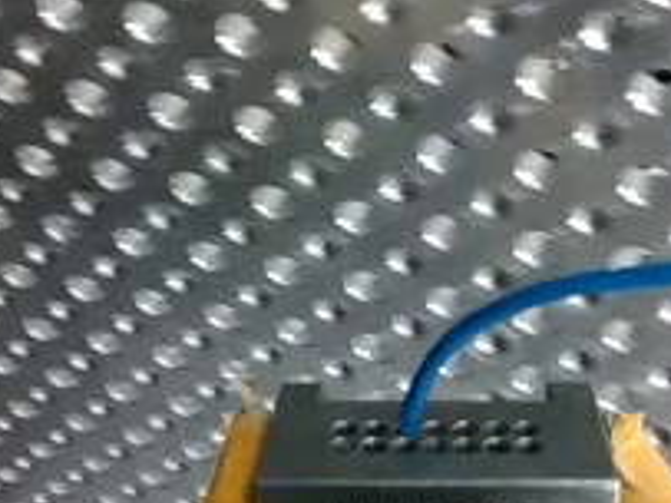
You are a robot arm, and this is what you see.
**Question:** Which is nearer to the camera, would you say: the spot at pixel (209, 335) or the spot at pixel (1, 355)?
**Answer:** the spot at pixel (209, 335)

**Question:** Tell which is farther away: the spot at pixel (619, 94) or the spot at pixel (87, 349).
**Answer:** the spot at pixel (87, 349)

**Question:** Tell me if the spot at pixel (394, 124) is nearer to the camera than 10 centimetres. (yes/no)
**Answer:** no

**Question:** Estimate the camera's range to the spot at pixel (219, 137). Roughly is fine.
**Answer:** roughly 22 centimetres

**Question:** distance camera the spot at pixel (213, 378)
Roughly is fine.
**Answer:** roughly 27 centimetres

